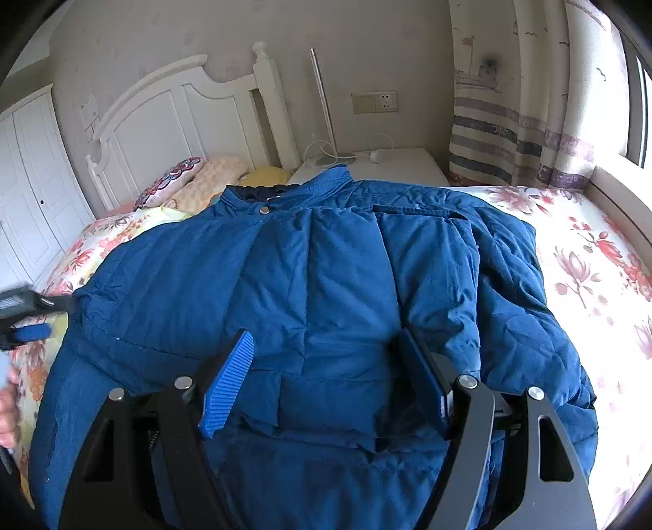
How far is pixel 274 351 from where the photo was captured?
0.13 metres

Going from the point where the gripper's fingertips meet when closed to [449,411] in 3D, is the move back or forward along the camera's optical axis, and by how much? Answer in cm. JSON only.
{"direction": "back", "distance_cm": 6.6}

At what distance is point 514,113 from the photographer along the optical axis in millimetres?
403

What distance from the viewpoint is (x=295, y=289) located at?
14.7 centimetres

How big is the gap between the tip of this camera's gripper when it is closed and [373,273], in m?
0.04

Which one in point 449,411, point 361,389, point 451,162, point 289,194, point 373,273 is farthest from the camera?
point 451,162

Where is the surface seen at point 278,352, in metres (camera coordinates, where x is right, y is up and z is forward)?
(-0.027, -0.045, 0.130)

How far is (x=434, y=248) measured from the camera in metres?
0.14

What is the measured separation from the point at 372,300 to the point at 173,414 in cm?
10.9

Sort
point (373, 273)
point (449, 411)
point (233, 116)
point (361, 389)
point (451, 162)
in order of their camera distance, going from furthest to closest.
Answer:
1. point (233, 116)
2. point (451, 162)
3. point (373, 273)
4. point (361, 389)
5. point (449, 411)

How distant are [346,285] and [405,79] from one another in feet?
3.25

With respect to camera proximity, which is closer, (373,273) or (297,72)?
(373,273)

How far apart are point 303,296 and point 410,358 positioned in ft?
0.23

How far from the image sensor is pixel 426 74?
693 millimetres

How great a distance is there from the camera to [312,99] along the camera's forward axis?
84.3 centimetres

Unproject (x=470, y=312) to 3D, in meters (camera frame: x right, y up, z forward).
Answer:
(0.075, -0.022, 0.117)

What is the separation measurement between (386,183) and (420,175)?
0.52 metres

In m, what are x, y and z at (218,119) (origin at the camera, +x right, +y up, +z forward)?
(-0.495, 0.679, 0.903)

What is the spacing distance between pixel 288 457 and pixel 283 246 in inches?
5.13

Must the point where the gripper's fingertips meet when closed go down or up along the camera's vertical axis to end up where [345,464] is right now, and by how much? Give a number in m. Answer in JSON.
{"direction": "down", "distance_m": 0.057}

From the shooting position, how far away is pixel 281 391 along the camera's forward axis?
11.8cm

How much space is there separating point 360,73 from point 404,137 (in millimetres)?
321

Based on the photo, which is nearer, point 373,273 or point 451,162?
point 373,273

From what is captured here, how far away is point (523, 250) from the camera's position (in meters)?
0.15

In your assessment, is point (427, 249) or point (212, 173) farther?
point (212, 173)

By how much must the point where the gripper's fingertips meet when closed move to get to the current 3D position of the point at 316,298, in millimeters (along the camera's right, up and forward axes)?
(-8, 21, 12)

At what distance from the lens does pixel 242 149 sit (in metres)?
1.00
